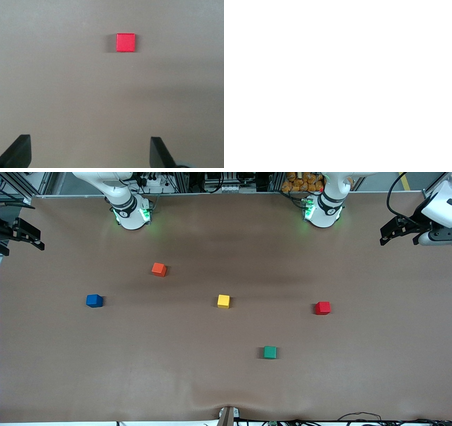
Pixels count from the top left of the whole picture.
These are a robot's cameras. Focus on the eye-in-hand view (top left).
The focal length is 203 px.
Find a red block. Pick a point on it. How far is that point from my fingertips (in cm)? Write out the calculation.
Where the fingertips would meet: pixel (90, 149), depth: about 16.4 cm
Red block: pixel (125, 42), depth: about 55.6 cm
Ahead = object depth - fingertip depth = 55.6 - 16.4 = 39.2 cm
Right of the fingertips: about 7.0 cm
Down from the fingertips: about -14.5 cm
Total distance = sqrt(ahead^2 + right^2 + down^2) = sqrt(39.2^2 + 7.0^2 + (-14.5)^2) = 42.4 cm
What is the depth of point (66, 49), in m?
0.615
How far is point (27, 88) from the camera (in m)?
0.645
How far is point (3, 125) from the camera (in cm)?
67.2
